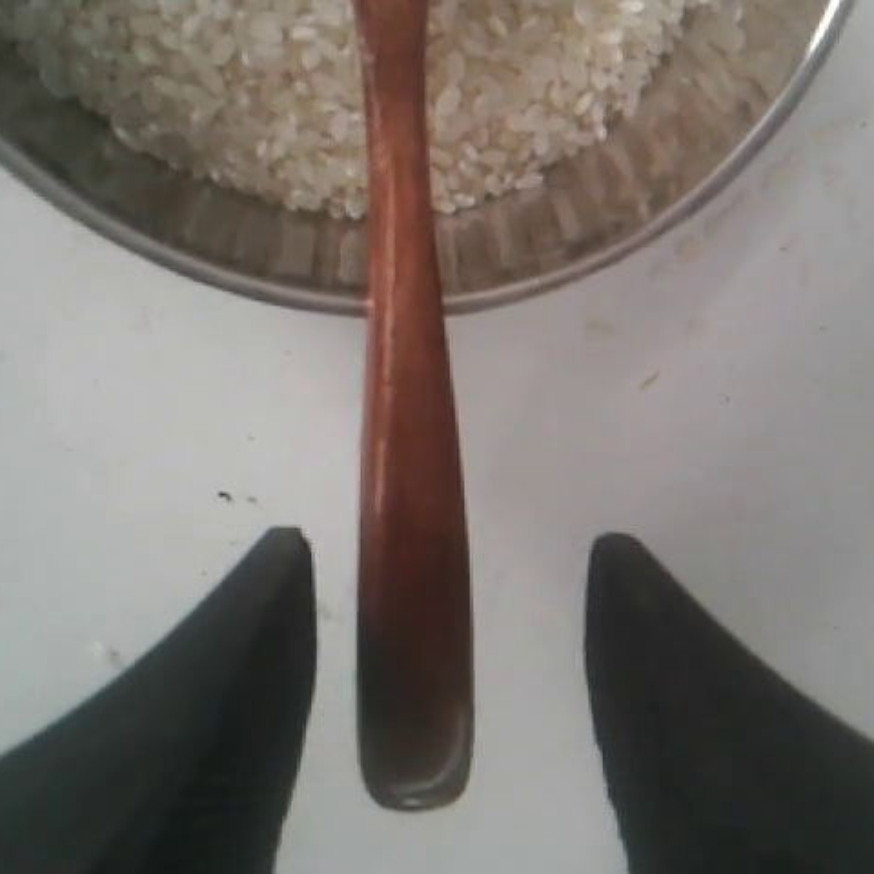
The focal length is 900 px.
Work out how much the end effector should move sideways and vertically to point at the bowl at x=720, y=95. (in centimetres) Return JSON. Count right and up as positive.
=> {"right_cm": 4.1, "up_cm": 6.7}
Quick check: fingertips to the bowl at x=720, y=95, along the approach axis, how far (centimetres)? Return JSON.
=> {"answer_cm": 4.2}
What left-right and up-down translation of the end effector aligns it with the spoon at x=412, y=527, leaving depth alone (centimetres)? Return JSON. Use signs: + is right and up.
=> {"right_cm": -0.5, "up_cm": 1.9}
